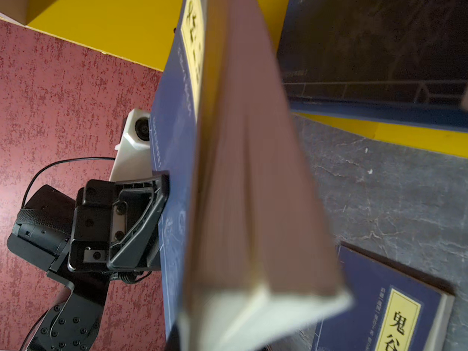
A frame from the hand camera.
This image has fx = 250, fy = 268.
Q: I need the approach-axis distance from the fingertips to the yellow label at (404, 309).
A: 9.8 centimetres
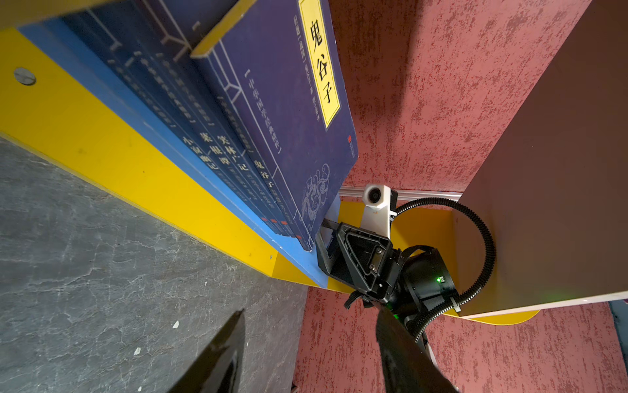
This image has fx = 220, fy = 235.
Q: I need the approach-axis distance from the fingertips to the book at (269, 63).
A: 5.7 centimetres
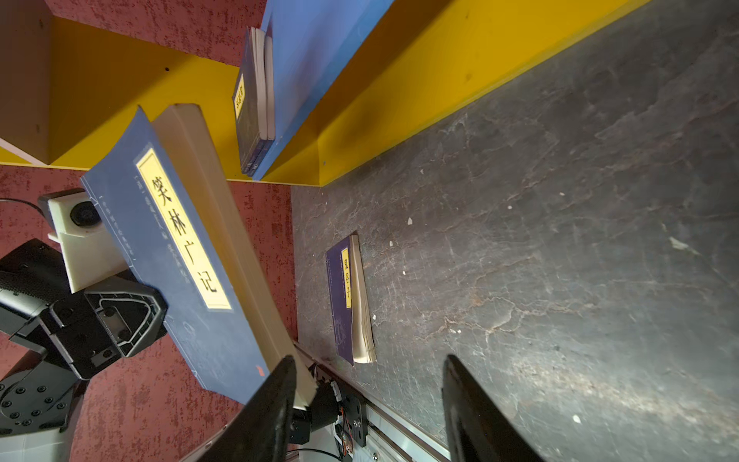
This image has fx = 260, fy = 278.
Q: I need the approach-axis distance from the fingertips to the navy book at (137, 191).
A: 8.7 centimetres
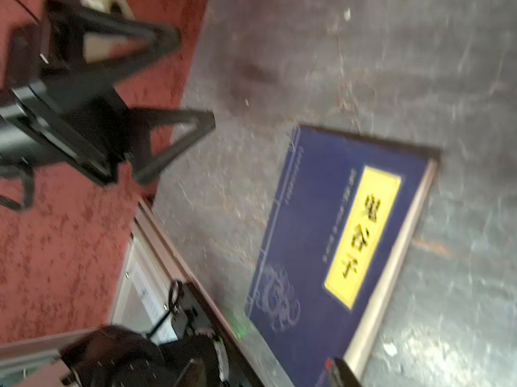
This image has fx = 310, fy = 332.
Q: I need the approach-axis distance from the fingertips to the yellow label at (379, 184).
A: 14.3 centimetres
